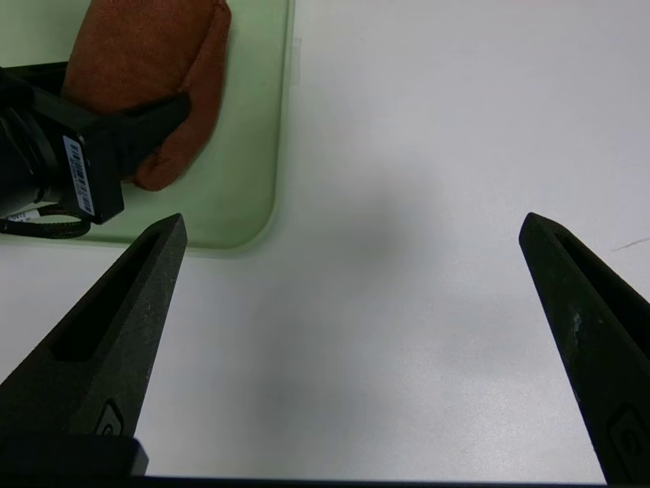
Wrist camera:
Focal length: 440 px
distance from the spot at 407,346 to the towel seen at 148,47 in cm? A rough figure will do. Digits only.

21

Please estimate how far the spot at 419,363 lies from the spot at 17,64. Use cm. A rough figure will do. Digits only.

34

distance camera the towel seen at 148,47
Use cm. A rough figure will do. Digits only.

23

Distance of the spot at 490,344 relative to the spot at 409,369 in cm? A rough figure will do. Digits only.

5

Quick one: depth of the spot at 200,123 in cm? A rough figure will do. Digits only.

26

Please report the distance between the lens and the spot at 407,346. Use cm. A rough figure will do. Digits only.

25

Distance from camera to the spot at 419,363: does it exceed 50 centimetres? True or false?

false

